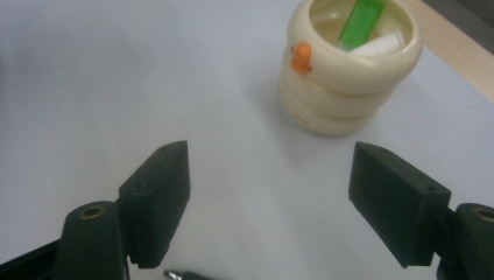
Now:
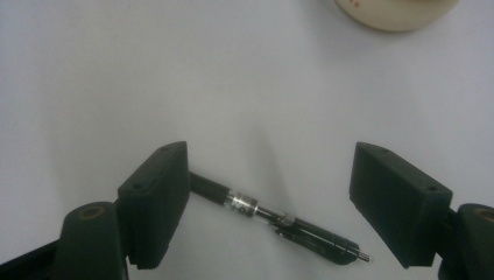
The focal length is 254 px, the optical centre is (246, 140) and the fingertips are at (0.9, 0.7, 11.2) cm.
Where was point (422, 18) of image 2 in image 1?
[354, 125]
